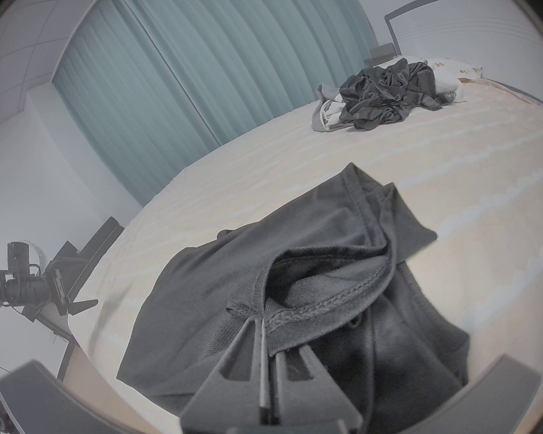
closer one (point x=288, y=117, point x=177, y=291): Point x=177, y=291.
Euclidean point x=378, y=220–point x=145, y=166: 238.5 centimetres.
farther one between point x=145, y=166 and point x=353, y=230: Point x=145, y=166.
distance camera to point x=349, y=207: 15.2 centimetres.
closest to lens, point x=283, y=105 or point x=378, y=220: Point x=378, y=220.
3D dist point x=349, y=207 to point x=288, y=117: 92.1 centimetres.
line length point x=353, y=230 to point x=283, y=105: 157.1 centimetres.
